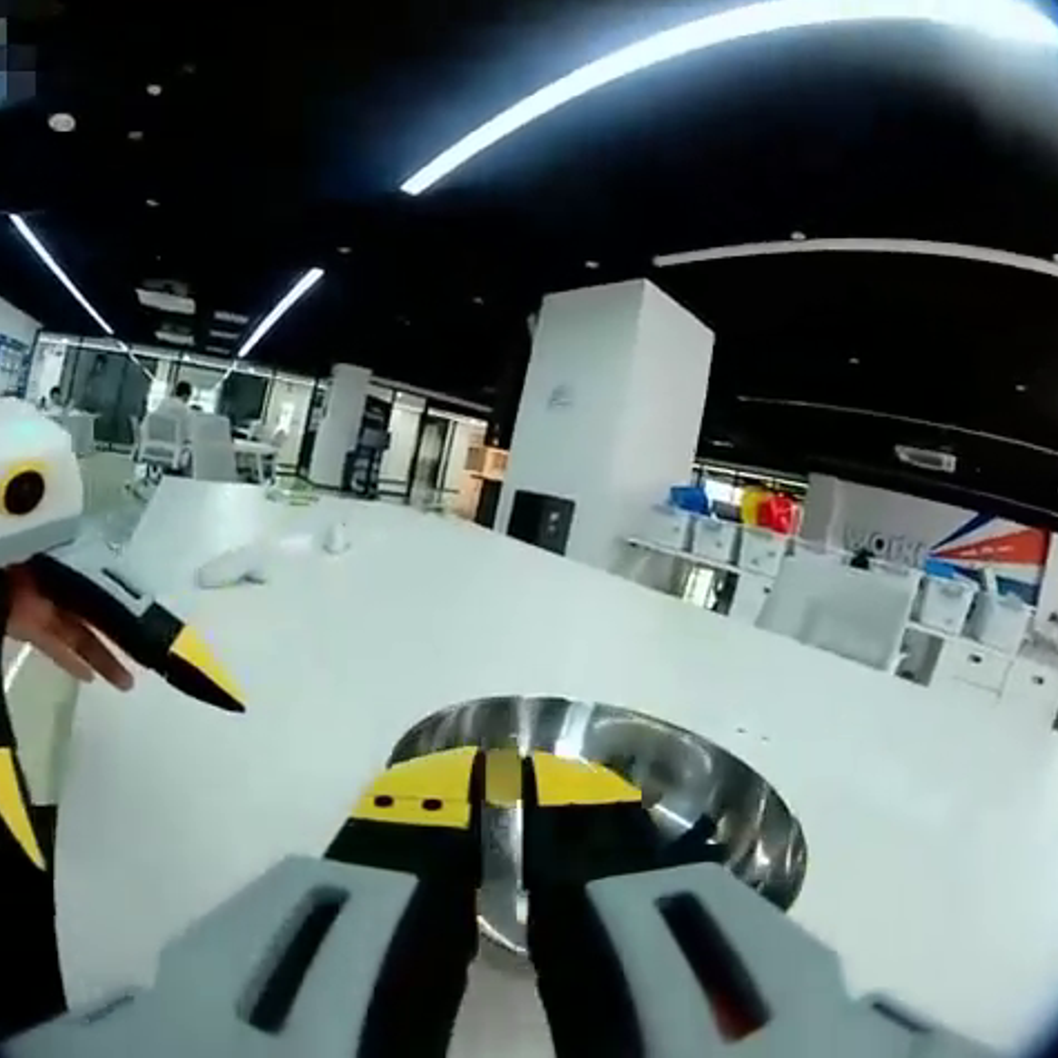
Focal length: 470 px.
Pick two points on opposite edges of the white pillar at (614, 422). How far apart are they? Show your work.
Actual size ≈ 135.1 cm
Edge pixels: (521, 404), (696, 439)
Apparent size = √((696 - 521)² + (439 - 404)²) = 178 px
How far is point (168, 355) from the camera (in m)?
5.00
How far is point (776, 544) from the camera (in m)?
2.09
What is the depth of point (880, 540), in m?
5.63
